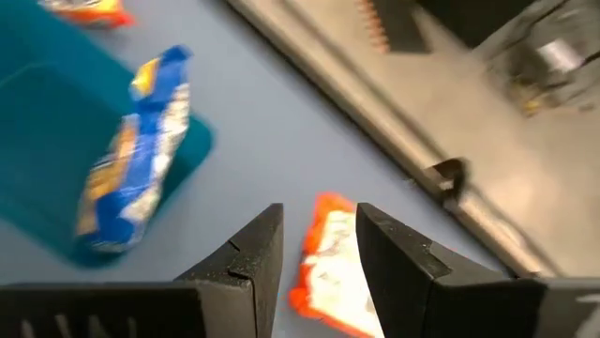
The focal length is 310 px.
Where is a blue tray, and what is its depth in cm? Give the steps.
Location: (66, 101)
Endpoints: (66, 23), (66, 256)
Span in the image = 256 − 23 = 233 px
Real span ≈ 17.8 cm
Distance from the camera = focal length × real span / span in the image = 310 × 17.8 / 233 = 23.7 cm
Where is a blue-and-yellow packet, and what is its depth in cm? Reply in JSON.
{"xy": [124, 184], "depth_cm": 14.4}
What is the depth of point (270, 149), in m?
0.325
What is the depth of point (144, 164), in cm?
15.0
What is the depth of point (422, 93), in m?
1.859
